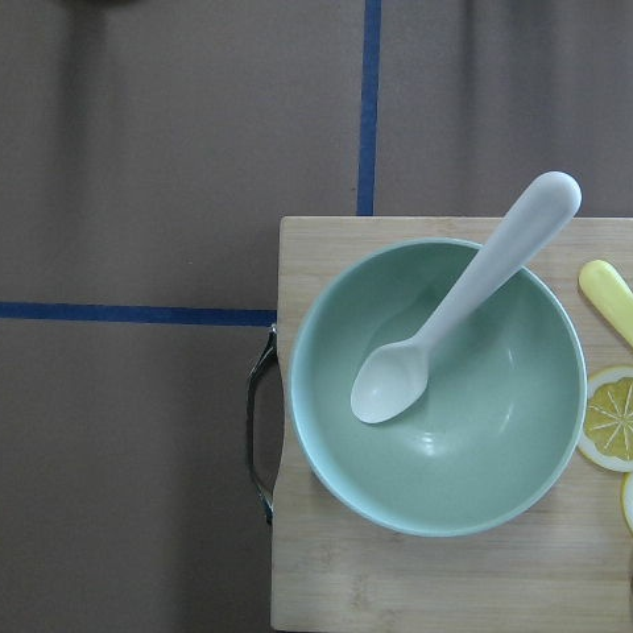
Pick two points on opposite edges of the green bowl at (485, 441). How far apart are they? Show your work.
Physical span ~ 13.6 cm
Edges: (437, 239), (437, 536)
Apparent span = 536 - 239 = 297 px
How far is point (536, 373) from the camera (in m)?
0.308
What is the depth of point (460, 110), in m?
0.369
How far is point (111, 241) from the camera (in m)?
0.375
